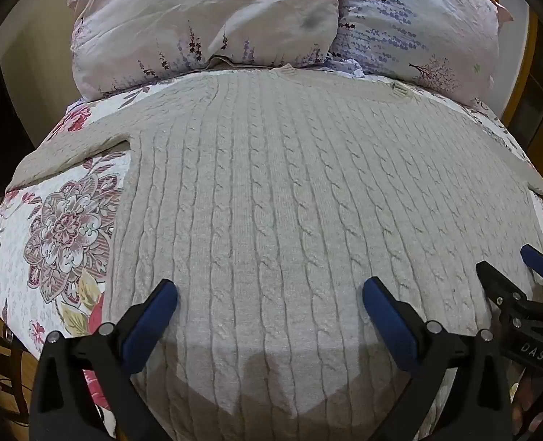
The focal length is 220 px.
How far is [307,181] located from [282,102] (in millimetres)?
120

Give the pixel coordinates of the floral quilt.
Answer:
[65,230]

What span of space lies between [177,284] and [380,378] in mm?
119

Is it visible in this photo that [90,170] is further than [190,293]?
Yes

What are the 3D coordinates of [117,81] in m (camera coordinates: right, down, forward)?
(-0.285, -0.259, 0.278)

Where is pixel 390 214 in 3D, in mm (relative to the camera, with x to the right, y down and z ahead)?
(81, -4, 137)

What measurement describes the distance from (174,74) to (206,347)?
41.3 cm

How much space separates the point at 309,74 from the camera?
0.286m

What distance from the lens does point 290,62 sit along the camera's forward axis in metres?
0.310

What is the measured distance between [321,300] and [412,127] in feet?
0.744

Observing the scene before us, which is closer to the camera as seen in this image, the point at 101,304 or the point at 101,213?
the point at 101,304

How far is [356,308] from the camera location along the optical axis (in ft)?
0.341

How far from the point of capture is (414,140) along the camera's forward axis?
19.0cm

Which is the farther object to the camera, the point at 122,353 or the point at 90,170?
the point at 90,170

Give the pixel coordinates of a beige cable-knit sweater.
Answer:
(272, 186)

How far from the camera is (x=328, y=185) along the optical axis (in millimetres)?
150

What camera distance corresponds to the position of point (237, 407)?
0.075 metres

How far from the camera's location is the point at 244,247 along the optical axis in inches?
4.87

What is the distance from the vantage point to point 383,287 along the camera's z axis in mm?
95
